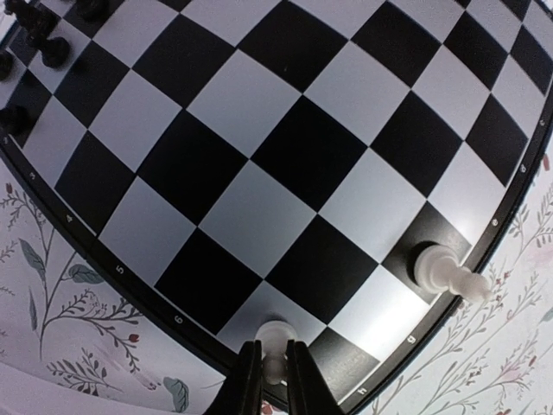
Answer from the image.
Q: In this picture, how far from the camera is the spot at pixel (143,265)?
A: approximately 0.108 m
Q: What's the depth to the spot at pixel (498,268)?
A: approximately 0.123 m
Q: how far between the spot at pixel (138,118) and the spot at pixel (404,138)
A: approximately 0.104 m
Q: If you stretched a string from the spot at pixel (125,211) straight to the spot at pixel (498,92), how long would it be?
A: approximately 0.173 m
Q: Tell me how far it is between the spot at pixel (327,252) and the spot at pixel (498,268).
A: approximately 0.102 m
